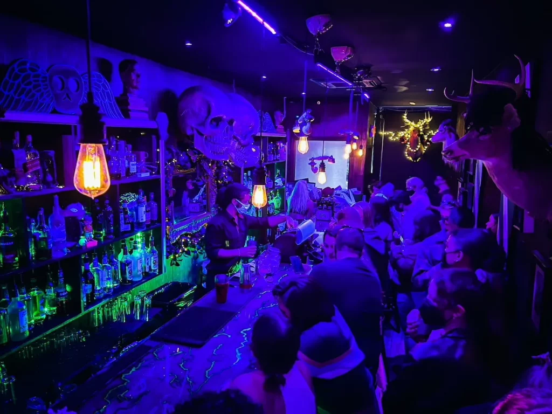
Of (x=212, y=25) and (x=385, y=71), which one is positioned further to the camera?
(x=385, y=71)

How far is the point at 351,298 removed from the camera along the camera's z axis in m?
2.22

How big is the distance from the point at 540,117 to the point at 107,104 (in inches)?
118

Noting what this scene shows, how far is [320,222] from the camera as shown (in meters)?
5.73

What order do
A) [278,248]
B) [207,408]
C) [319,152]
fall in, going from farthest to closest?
[319,152] > [278,248] > [207,408]

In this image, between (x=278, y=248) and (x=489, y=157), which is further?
(x=278, y=248)

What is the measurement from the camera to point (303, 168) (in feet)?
32.8

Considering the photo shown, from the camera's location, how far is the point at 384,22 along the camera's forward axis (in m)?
2.61

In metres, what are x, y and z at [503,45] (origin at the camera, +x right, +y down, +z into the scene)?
(1.89, -1.35, 3.17)

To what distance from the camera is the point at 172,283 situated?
13.0ft

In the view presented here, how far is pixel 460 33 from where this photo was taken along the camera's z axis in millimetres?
2854

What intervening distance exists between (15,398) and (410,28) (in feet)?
11.3

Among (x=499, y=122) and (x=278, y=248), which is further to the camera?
(x=278, y=248)

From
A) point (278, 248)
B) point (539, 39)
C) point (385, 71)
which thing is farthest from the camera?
point (385, 71)

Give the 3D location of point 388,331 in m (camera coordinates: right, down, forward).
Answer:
(1.33, 1.47, 4.50)

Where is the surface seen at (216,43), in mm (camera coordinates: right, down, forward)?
(-501, -1371, 3209)

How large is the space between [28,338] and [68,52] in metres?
2.14

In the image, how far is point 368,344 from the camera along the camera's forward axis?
230 centimetres

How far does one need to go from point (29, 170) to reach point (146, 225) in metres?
1.26

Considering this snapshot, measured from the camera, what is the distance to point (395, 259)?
440 centimetres

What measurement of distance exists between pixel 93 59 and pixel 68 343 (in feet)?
7.61

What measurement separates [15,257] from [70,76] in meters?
1.28

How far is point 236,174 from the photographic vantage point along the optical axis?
5.36 meters
